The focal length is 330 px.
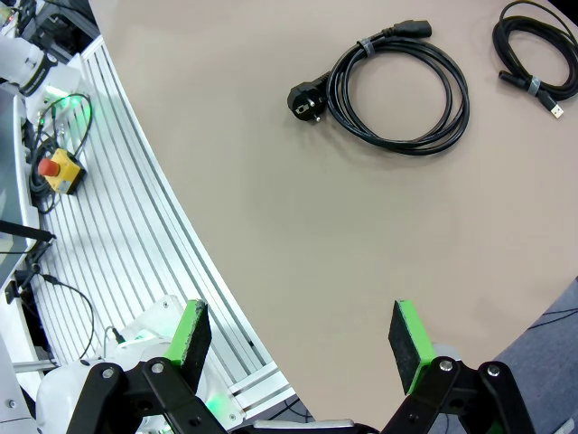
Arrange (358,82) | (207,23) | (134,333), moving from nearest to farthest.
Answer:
(358,82)
(207,23)
(134,333)

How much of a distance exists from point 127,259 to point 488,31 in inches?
27.12

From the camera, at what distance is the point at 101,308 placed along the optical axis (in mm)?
567

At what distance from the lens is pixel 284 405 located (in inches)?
17.86

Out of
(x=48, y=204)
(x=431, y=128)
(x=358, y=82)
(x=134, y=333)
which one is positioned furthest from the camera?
(x=48, y=204)

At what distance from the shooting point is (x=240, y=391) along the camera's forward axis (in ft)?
1.546

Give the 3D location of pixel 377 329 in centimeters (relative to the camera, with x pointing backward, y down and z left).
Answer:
(-29.4, 10.0, -8.3)

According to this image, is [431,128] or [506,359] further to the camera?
[506,359]

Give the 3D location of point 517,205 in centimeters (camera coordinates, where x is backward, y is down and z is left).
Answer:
(-27.3, -1.9, -22.9)

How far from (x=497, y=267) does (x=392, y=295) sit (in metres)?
0.109

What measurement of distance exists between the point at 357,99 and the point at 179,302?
0.414 meters

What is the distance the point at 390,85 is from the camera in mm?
330

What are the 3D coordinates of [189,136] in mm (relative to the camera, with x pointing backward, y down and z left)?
(-391, -110, 128)

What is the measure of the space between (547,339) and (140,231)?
4.553 ft

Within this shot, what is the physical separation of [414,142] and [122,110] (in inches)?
25.07

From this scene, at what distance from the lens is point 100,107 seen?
67.7cm

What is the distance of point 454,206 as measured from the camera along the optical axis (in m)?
0.292

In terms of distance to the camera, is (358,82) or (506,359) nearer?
(358,82)

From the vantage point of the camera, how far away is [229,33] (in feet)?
1.335

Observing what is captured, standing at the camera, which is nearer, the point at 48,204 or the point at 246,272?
the point at 246,272

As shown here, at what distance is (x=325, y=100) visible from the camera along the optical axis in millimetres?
333

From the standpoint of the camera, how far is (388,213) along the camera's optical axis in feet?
1.014

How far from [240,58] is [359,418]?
0.448 metres
